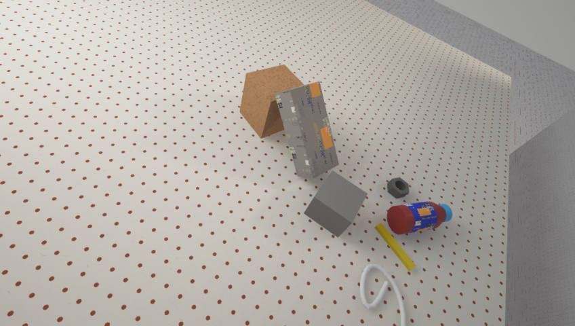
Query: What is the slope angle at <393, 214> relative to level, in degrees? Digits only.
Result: 90
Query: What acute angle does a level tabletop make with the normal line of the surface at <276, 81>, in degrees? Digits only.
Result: 90
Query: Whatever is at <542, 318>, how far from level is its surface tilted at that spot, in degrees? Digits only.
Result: 90
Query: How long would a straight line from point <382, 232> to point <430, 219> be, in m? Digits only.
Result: 0.08
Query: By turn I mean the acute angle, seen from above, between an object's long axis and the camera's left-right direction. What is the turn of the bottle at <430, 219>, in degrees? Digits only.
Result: 15
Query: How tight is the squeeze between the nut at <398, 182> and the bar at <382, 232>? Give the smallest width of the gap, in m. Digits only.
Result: 0.07
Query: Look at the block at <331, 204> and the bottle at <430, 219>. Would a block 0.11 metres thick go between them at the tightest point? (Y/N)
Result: N
